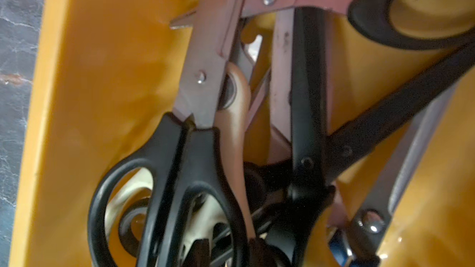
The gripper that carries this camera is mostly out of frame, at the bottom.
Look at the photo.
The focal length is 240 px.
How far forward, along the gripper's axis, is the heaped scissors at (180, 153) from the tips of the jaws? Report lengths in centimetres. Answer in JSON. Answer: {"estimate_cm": 1.6}
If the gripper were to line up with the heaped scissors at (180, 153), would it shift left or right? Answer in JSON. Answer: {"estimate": "left"}
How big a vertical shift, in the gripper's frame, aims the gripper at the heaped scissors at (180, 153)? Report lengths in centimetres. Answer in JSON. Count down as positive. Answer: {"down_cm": -3.4}
